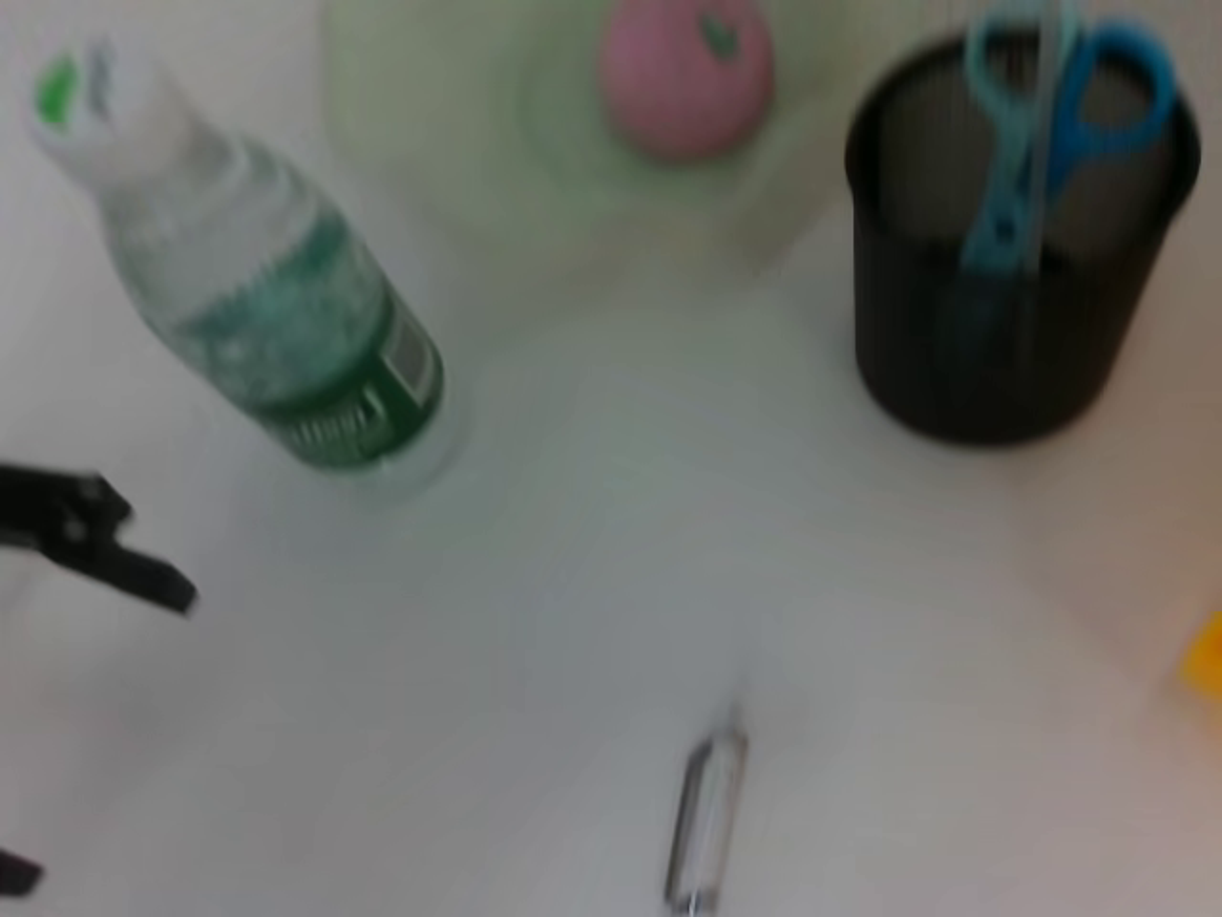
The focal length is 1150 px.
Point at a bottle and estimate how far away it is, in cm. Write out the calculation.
Position in the image: (243, 268)
Edge pixels: (166, 343), (318, 191)
Apparent span = √((318 − 166)² + (343 − 191)²) = 215 px
Real span ≈ 5.6 cm
Distance from the camera = focal length × real span ÷ apparent span = 1150 × 5.6 ÷ 215 = 30.0 cm
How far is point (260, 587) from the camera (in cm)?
38.5
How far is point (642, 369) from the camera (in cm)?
39.4
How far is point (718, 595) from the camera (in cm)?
35.4
